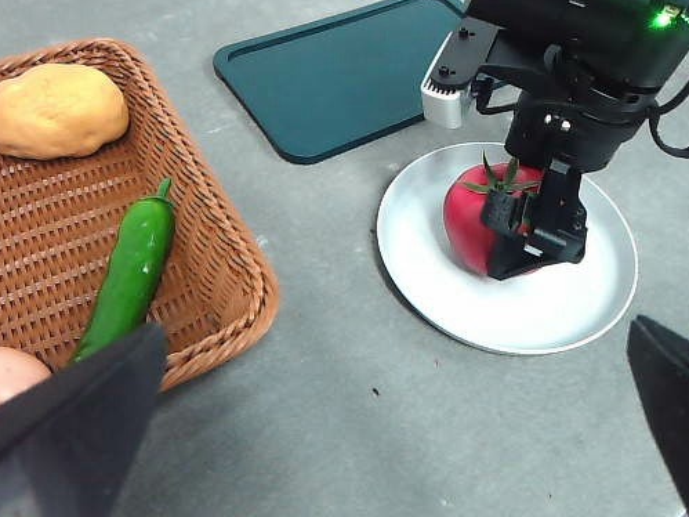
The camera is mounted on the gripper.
Depth-wise, along the approach, the orange-yellow fruit near (53,108) lies in front of the fingers by thirty-one centimetres.
Right now, the tomato near (471,216) is thirty centimetres from the gripper tips.
In the pointing direction, the distance still to close between the jaws and the green pepper near (134,270) is twenty-three centimetres.
The left/right gap between the gripper fingers and the orange-yellow fruit near (53,108) measures twenty-three centimetres to the left.
